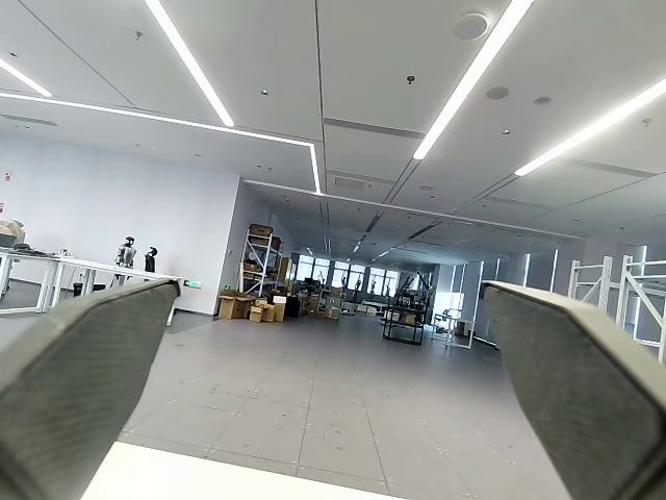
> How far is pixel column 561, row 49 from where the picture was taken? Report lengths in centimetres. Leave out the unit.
191.5
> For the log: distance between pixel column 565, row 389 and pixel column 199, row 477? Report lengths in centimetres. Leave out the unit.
47.1
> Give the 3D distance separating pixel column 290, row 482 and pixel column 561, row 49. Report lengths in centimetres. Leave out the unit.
264.3
